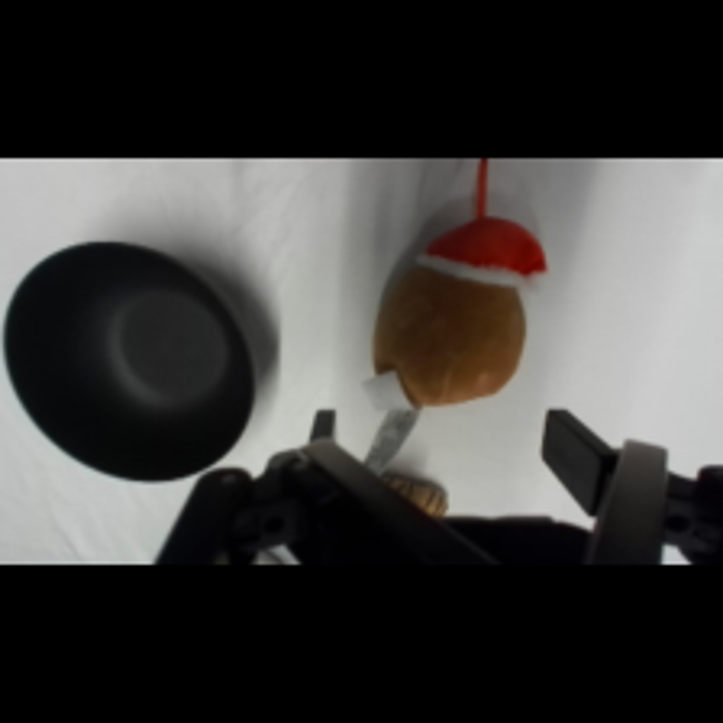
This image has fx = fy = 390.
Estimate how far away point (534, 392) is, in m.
0.323
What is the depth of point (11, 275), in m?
0.315
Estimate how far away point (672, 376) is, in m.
0.312
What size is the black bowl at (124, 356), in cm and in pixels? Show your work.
Real size ≈ 15.9 cm
Edge pixels: (52, 439), (205, 286)
Size in the image = √((205 - 52)² + (439 - 286)²) = 216 px
